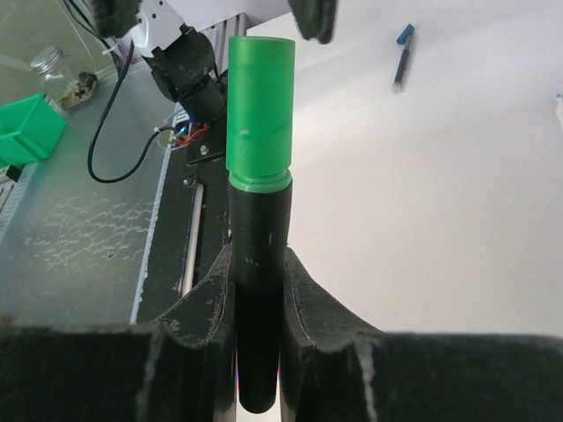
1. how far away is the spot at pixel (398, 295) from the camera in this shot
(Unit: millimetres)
351 mm
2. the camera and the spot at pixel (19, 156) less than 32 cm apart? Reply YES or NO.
NO
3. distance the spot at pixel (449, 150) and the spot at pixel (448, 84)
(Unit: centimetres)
10.6 cm
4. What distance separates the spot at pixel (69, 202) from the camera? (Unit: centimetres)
62.7 cm
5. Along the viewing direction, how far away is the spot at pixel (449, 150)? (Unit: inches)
16.4 in
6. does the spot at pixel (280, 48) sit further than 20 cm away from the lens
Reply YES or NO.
NO
